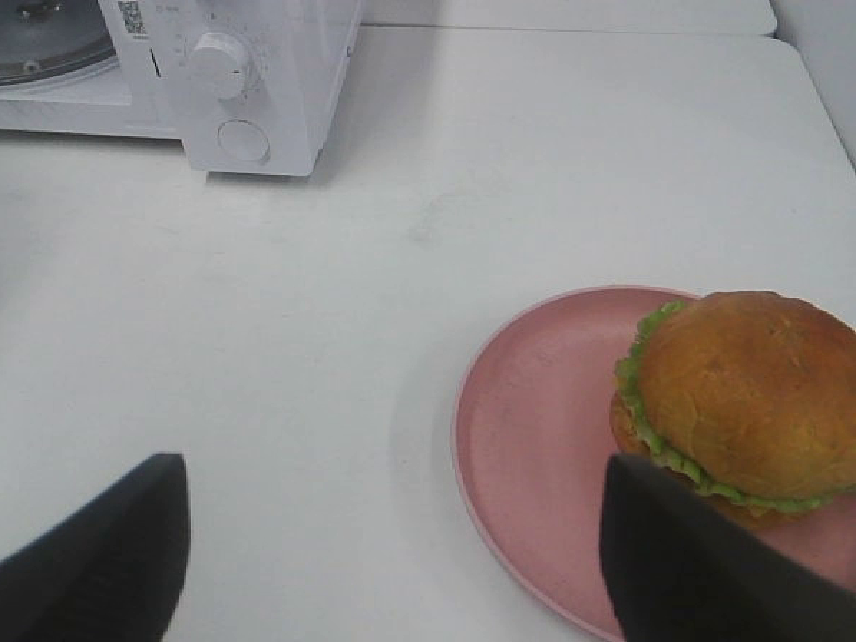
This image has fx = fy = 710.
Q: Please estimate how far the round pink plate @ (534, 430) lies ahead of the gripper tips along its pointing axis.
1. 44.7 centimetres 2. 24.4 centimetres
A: 2. 24.4 centimetres
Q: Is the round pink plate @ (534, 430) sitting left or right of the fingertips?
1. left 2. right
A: 2. right
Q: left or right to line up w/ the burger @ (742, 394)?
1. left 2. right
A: 2. right
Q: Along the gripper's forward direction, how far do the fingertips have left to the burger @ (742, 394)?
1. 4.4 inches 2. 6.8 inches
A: 2. 6.8 inches
